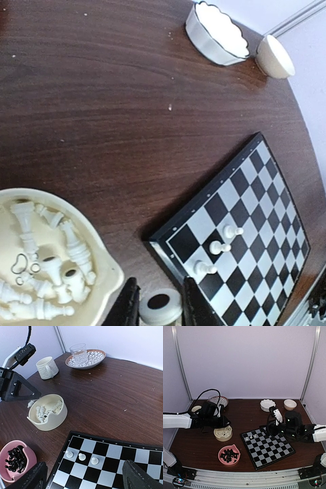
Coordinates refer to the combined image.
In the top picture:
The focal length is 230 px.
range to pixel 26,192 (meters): 0.142
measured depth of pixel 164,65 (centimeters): 31.0
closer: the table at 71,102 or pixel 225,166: table at 71,102
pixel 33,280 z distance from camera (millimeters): 141
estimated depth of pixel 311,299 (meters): 0.379
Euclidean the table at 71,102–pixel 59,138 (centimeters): 4.3
